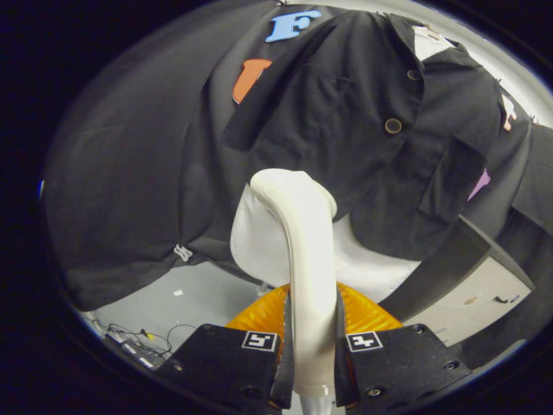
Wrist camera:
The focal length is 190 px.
> Hey, which is nearer the camera, the spot at pixel (241,335) or the black shirt located at (347,115)?
the spot at pixel (241,335)
> I need to know which of the spot at pixel (406,83) and the spot at pixel (271,267) is farther from the camera.
the spot at pixel (271,267)
> What is the distance between the camera and the spot at pixel (440,200)?
19.7 cm
> What's the camera depth reading for the spot at pixel (322,132)?
22.6 cm
> How far does the black shirt located at (347,115) sit from the spot at pixel (271,267)?
29.3 cm
> please estimate depth for the spot at pixel (318,163)
23.7 cm
> Can you measure the spot at pixel (241,335) to the spot at pixel (318,163)?
22.8 cm
